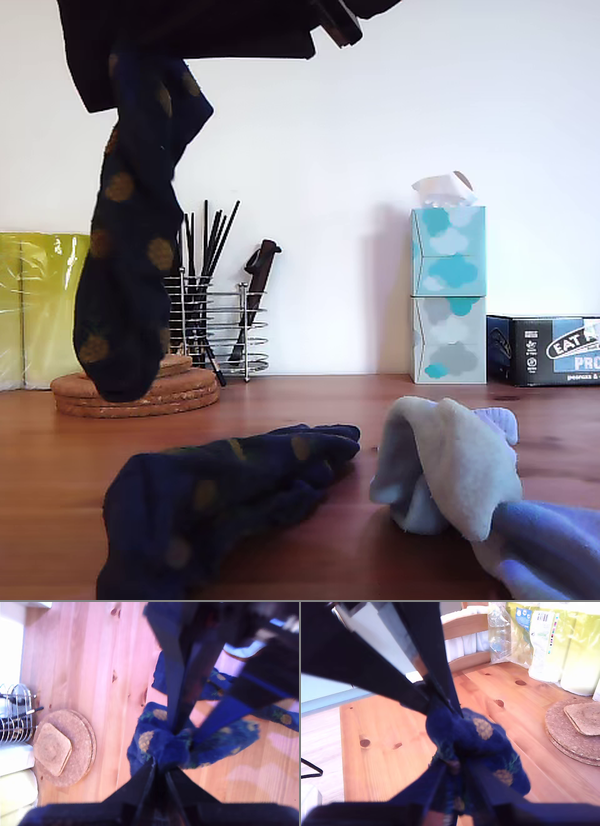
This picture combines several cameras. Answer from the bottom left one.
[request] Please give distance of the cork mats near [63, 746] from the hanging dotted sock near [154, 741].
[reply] Roughly 41.6 cm in a straight line.
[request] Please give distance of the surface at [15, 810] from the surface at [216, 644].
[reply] Roughly 65.5 cm in a straight line.
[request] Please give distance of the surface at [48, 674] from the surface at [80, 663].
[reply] Roughly 11.1 cm in a straight line.
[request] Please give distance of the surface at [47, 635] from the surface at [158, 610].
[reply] Roughly 56.6 cm in a straight line.
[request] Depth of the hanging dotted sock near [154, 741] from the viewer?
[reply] 12.9 cm, roughly.
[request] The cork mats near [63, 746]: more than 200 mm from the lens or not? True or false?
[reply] True.
